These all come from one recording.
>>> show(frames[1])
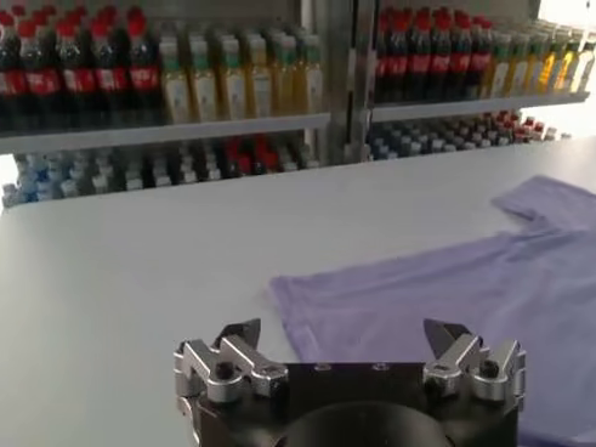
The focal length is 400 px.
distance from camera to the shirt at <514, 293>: 38.3 cm
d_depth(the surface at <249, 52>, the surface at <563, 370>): 74.0 cm
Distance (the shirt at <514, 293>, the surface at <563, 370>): 9.2 cm
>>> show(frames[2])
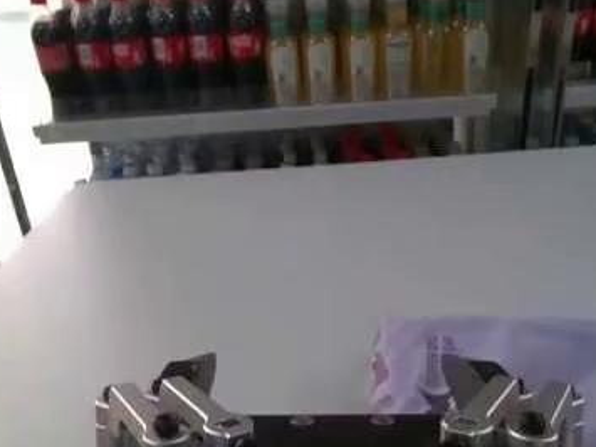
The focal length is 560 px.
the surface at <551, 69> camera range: 94.7 cm
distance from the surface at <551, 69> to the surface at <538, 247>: 66.4 cm
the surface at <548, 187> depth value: 49.3 cm
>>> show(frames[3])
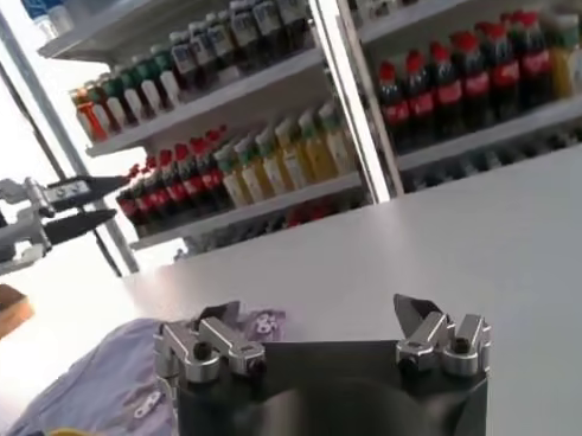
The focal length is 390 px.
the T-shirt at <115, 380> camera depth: 43.5 cm
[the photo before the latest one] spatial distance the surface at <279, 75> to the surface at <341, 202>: 62.6 cm
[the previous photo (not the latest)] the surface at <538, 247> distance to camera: 40.3 cm
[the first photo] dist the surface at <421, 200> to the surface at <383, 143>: 84.8 cm
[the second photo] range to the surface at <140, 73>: 104.8 cm
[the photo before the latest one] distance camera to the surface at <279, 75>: 105.4 cm
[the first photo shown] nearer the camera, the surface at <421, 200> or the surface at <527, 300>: The surface at <527, 300>
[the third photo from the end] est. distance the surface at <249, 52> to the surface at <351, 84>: 27.6 cm
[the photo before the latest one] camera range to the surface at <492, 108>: 107.2 cm
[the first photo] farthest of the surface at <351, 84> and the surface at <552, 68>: The surface at <552, 68>
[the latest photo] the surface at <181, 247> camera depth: 169.3 cm
